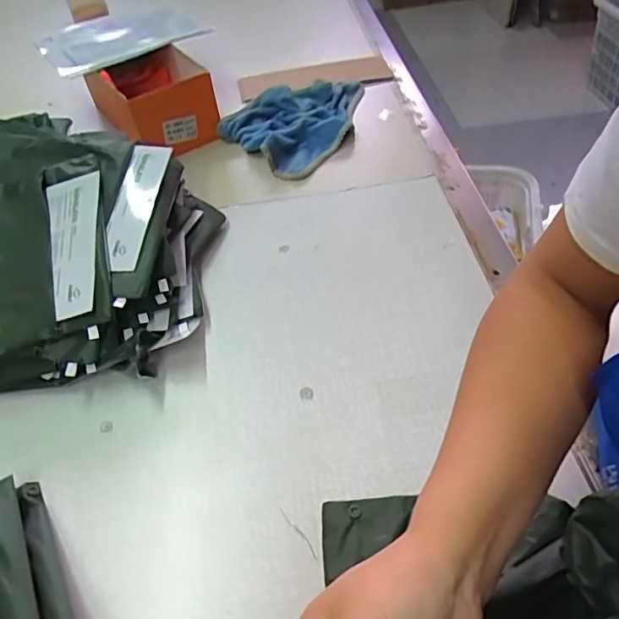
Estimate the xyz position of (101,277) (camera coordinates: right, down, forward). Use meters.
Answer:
(-0.234, -0.036, 0.605)

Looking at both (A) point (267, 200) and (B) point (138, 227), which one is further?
(A) point (267, 200)

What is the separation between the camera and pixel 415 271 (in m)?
0.719

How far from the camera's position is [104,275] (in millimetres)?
610

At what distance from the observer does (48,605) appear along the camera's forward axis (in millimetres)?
438

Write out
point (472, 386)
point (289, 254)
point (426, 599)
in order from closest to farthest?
point (426, 599)
point (472, 386)
point (289, 254)

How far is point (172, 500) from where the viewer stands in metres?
0.525

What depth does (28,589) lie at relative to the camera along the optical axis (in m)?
0.439

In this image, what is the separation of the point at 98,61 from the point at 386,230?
60.9 centimetres

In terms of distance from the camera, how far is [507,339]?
0.363 meters

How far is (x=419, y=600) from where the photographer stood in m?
0.266

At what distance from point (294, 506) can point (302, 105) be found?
2.590 feet

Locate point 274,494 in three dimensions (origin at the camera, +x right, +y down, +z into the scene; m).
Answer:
(-0.034, 0.177, 0.514)

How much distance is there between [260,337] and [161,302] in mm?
125

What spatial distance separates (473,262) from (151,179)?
0.444 metres

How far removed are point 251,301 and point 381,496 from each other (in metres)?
0.302

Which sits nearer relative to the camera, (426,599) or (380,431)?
(426,599)

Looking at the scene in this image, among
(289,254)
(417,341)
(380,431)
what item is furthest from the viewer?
(289,254)

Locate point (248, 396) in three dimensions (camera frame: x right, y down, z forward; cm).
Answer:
(-6.8, 9.6, 59.6)

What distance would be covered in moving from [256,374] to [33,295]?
0.895 ft

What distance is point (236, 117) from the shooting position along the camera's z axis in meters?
1.003

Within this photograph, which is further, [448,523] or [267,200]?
[267,200]

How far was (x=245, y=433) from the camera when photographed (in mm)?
567
